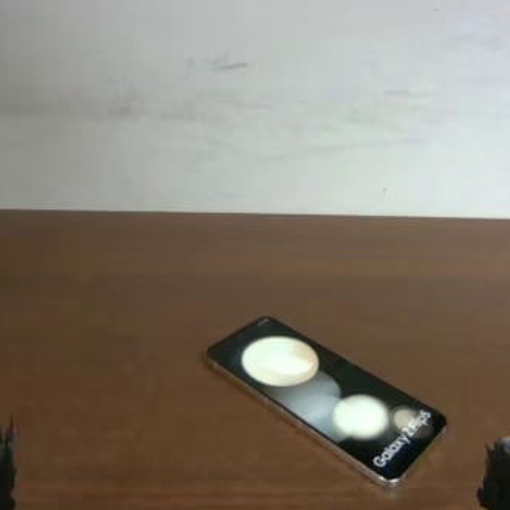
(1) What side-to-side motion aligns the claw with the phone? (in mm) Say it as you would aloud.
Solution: sixty-two millimetres right
